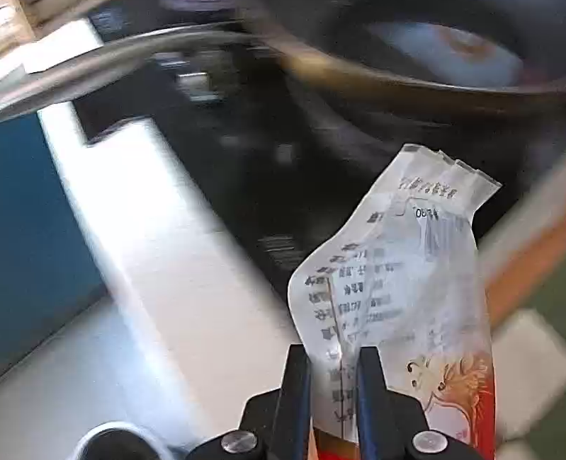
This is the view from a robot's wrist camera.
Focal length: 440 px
<question>Does the black frying pan @ 433,3 lie beyond 860 millimetres of the camera?</question>
<answer>no</answer>
<question>I'd like to know which is nearer the camera: the floor bin @ 119,447 or the dark stovetop @ 253,158. Reply in plain English.</question>
<answer>The dark stovetop is closest.</answer>
<question>Please tell me the depth of the point at 111,269 as seen from the camera. Reply in plain English.</question>
<answer>Roughly 373 millimetres.</answer>
<question>Along the viewing direction, how far away is the point at 275,265? Reply in plain English.</question>
<answer>Somewhere near 346 millimetres.</answer>
<question>What's the depth to the point at 157,173? Reply in plain English.</question>
<answer>The depth is 417 millimetres.</answer>
